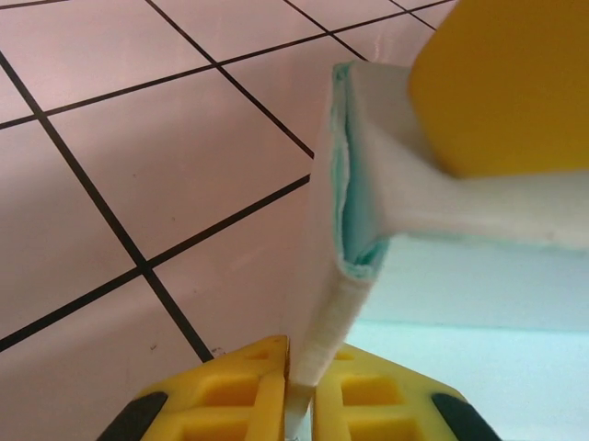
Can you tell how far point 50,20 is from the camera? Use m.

0.217

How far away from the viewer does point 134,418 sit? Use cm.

5.7

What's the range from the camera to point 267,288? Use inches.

5.7

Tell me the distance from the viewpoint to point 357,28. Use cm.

28.3

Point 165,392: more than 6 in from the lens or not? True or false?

false

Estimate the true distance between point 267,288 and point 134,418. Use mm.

88

